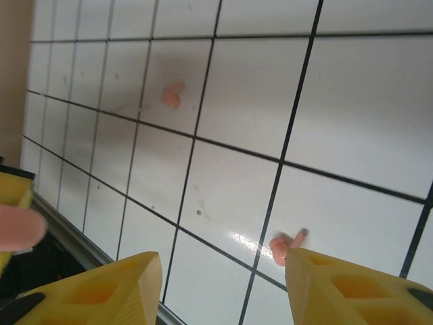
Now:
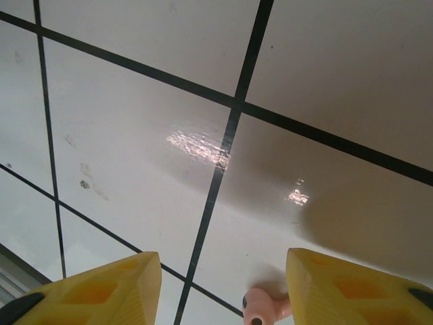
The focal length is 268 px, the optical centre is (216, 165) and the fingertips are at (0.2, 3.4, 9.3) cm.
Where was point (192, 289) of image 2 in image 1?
[256, 276]
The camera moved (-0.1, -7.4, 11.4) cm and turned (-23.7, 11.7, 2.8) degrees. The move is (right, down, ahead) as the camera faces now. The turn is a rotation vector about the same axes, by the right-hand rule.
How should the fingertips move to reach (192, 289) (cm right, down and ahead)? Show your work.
In image 1: (256, 276)
Lens distortion: small
Without the rotation = (256, 276) rotated by (23.7, -11.7, -2.8) degrees = (202, 158)
Disparity in y = 158 - 289 = -131 px
Pixels from centre = 158 - 165 = -7 px
Depth = (focal length * move down - pixels from centre * move ahead) / disparity = (268 * (-7.4) - (-7) * 11.4) / (-131) = (-1983.2 - (-79.8)) / (-131) = -1903.4 / (-131) = 14.5 cm
Right of the camera = (x - centre x) * depth / focal length = (192 - 216) * 14.5 / 268 = -1.3 cm
Down from the camera = (y - centre y) * depth / focal length = (289 - 165) * 14.5 / 268 = 6.7 cm
From the fingertips = (right, down, depth) - fingertips = (-1.3, 6.7, 14.5) - (0.2, 3.4, 9.3) = (-1.5, 3.3, 5.2) cm
Would closing now pinch that exact spot? no
